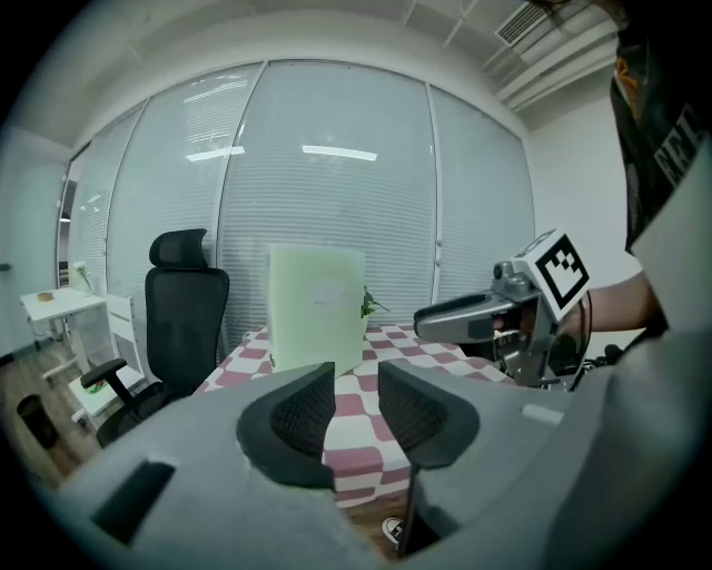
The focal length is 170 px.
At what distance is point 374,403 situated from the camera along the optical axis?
1.035 ft

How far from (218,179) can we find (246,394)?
0.980m

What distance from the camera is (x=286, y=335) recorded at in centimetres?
30.0

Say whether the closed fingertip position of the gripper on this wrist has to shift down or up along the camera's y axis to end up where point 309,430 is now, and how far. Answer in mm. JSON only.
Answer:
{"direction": "down", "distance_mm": 32}

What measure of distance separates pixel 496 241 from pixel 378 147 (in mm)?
949

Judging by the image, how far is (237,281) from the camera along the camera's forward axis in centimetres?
69.5

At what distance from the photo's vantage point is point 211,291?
0.550 m

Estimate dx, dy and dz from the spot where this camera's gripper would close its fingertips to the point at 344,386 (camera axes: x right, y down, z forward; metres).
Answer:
(-0.038, 0.199, 0.257)

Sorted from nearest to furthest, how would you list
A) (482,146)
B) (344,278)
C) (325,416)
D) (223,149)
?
(325,416) < (344,278) < (223,149) < (482,146)

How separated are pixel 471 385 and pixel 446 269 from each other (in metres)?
0.923

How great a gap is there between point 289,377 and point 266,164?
925 mm

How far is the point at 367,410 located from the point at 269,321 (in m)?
0.267

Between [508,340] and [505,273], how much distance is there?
3.13 inches

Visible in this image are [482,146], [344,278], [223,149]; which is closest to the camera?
[344,278]

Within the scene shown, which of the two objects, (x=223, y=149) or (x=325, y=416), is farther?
(x=223, y=149)

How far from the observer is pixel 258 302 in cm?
72.3

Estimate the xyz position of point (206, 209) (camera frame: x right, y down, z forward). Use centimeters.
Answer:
(-71.5, -34.6, 60.4)

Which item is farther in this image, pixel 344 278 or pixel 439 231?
pixel 439 231

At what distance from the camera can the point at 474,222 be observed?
87.3cm

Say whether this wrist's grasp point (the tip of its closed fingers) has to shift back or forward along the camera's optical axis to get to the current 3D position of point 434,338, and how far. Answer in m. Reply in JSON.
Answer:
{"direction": "forward", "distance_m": 0.054}

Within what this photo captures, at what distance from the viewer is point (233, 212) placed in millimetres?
650

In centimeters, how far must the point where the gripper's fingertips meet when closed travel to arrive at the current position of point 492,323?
12.5

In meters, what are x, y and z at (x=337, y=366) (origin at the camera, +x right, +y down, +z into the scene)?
(-0.048, 0.213, 0.395)

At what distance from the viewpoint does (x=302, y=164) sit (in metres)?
0.680

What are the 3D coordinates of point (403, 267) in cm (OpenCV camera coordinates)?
(23.3, -7.3, 82.2)

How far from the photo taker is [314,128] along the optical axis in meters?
0.661
